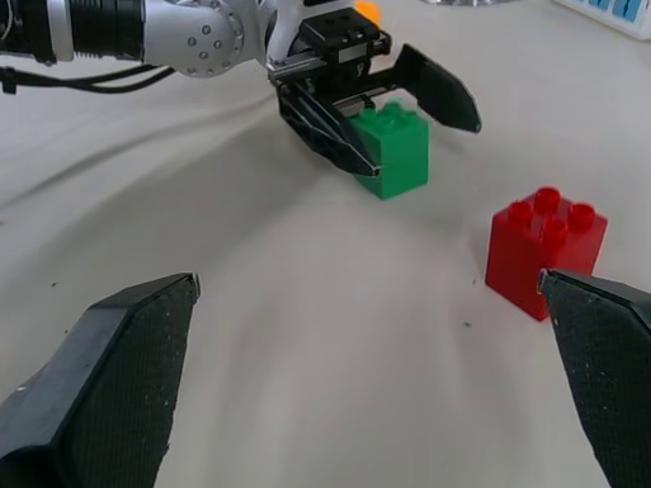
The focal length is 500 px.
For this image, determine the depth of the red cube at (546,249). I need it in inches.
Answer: 7.2
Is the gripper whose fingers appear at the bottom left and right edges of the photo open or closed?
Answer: It is open.
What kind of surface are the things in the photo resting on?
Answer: They are on a plain, pale grey or off-white surface.
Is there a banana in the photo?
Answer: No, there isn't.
